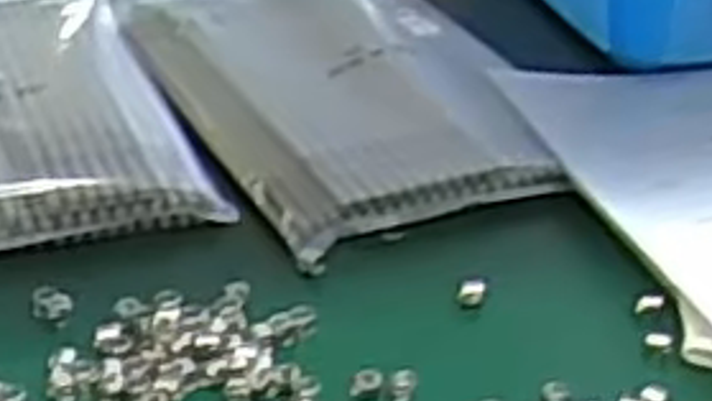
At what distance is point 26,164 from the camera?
73.2 centimetres

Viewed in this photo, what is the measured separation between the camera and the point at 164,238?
706 mm

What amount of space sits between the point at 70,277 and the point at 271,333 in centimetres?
10.3

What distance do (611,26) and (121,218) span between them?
0.322 meters

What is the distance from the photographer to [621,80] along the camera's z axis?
35.09 inches

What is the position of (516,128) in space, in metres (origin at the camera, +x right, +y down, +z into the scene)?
(0.080, -0.036, 0.773)

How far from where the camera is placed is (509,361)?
0.627 metres

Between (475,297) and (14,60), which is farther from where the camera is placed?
(14,60)

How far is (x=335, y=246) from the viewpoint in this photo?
27.41 inches

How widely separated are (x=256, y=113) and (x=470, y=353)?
0.215 m

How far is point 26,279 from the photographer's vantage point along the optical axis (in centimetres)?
67.0

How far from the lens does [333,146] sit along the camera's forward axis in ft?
2.457

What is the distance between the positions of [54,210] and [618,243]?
10.02 inches

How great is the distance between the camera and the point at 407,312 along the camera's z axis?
66.3 cm

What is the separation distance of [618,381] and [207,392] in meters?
0.160

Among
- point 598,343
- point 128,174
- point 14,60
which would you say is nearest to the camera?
point 598,343

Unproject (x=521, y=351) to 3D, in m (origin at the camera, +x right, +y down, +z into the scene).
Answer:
(0.068, 0.062, 0.635)

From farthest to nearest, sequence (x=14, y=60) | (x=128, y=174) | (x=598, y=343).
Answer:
(x=14, y=60) > (x=128, y=174) > (x=598, y=343)

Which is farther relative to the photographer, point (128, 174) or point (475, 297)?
point (128, 174)

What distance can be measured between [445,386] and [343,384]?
40 mm

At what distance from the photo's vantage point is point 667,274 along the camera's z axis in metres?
0.667

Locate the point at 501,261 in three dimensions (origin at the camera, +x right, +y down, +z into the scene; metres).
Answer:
(0.065, 0.028, 0.696)
